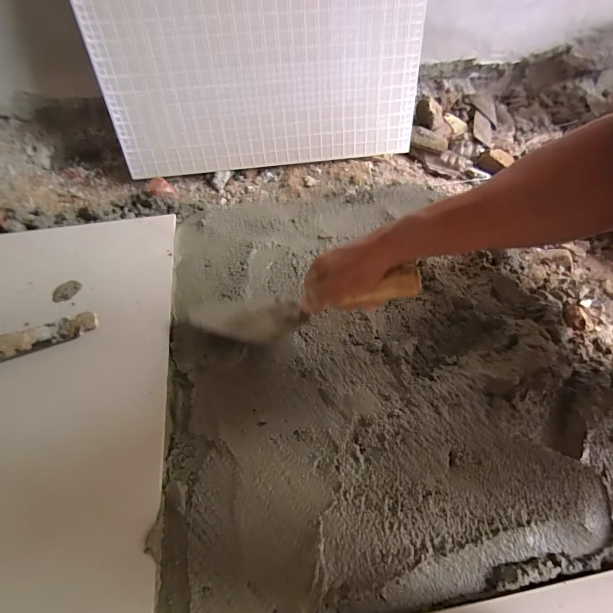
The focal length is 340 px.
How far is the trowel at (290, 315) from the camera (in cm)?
41.9
